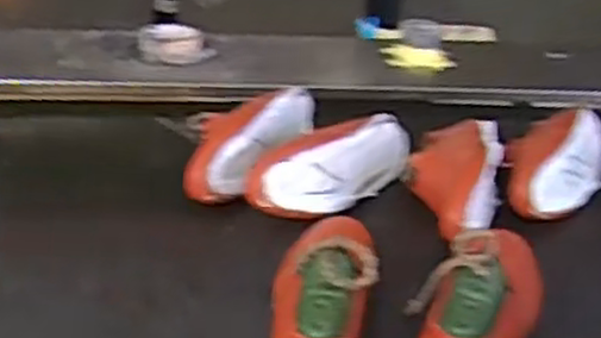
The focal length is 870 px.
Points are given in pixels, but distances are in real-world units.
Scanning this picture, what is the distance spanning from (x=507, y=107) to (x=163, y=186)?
22.41 inches

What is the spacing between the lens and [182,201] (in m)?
1.00

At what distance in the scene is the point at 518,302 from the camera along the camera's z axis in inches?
30.89

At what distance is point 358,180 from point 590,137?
1.038 ft

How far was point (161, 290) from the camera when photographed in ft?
2.72

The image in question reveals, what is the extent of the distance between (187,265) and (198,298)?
0.212 ft

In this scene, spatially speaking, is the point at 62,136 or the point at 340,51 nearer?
the point at 62,136

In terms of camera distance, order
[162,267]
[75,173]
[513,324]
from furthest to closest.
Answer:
1. [75,173]
2. [162,267]
3. [513,324]

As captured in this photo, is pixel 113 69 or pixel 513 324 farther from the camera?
pixel 113 69

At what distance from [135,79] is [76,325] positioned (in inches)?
21.50

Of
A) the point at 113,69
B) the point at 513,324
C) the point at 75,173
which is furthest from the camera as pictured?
the point at 113,69

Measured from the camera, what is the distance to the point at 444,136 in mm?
1100

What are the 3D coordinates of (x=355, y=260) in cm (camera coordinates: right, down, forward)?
(4.5, 7.5, 71.2)

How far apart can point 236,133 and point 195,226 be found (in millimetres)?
116

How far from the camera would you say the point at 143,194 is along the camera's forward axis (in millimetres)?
1015

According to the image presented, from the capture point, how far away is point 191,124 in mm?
1163

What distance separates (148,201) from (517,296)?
43.6cm

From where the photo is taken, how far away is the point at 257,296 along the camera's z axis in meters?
0.81

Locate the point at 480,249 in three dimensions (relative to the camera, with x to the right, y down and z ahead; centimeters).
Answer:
(15.4, 6.9, 74.3)

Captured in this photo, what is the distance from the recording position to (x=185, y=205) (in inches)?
39.21

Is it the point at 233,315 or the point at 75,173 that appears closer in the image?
the point at 233,315

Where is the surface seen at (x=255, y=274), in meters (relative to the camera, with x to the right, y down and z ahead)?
(-0.044, 0.103, 0.848)

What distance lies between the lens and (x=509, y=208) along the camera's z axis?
101.7cm
